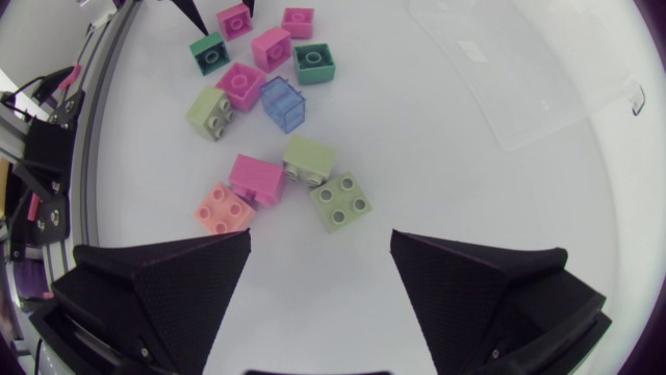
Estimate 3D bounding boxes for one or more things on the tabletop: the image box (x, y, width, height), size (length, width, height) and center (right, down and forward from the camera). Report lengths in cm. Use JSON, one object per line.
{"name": "light green toy block", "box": [283, 135, 53, 51], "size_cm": [3.2, 2.4, 3.0], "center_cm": [-1.7, -1.5, 16.2]}
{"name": "light green toy block", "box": [186, 86, 48, 56], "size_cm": [3.3, 2.6, 3.1], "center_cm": [-9.4, -5.4, 16.2]}
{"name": "translucent blue toy block", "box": [260, 76, 45, 57], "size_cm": [3.4, 2.3, 3.0], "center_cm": [-3.8, -6.1, 17.1]}
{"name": "light green toy block", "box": [292, 44, 44, 40], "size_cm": [3.5, 3.3, 2.3], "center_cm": [-1.7, -10.7, 18.8]}

